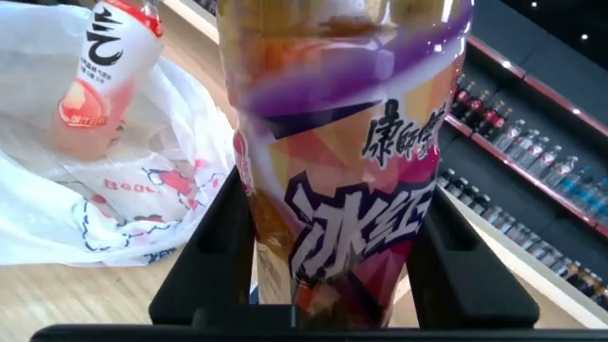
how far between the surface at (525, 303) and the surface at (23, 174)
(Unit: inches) 13.0
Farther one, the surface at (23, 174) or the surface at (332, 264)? surface at (23, 174)
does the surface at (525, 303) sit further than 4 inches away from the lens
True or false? false
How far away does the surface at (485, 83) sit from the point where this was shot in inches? 82.3
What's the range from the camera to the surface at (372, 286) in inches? 3.4
